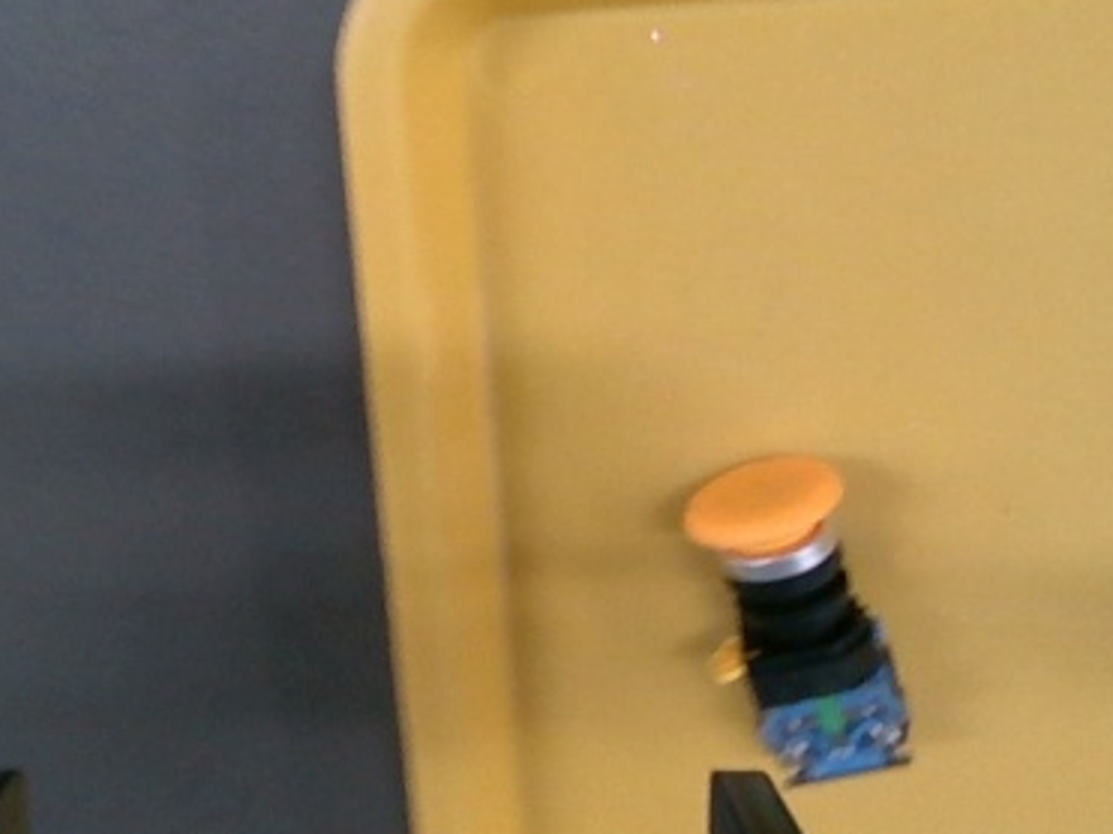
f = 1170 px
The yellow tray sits 11 inches from the camera.
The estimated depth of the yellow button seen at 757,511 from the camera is 11 inches.
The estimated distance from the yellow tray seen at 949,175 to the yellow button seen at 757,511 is 4 inches.
